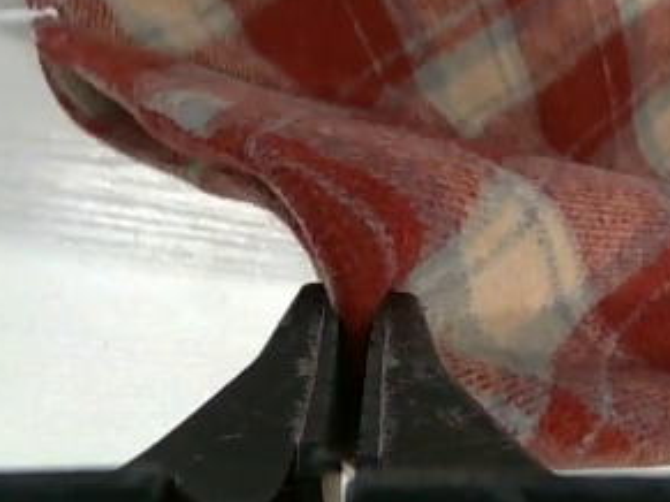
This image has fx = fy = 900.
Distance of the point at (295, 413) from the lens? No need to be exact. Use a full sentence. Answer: The estimated depth of the point at (295, 413) from the camera is 4 in.
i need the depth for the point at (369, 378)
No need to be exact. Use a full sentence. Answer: From the lens, the point at (369, 378) is about 4 in away.
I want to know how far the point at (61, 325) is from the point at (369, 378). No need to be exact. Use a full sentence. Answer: Taking depth into account, the point at (61, 325) and the point at (369, 378) are 9 in apart.
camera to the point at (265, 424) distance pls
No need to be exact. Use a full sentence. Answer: Looking through the camera, the point at (265, 424) is about 4 in away.
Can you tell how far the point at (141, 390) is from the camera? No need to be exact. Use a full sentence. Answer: The estimated depth of the point at (141, 390) from the camera is 13 in.
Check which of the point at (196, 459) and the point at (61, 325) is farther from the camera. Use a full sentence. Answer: As for the point at (196, 459) and the point at (61, 325), the farther away is the point at (61, 325).
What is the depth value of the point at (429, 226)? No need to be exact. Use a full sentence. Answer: The point at (429, 226) has a depth from the camera of 6 in.
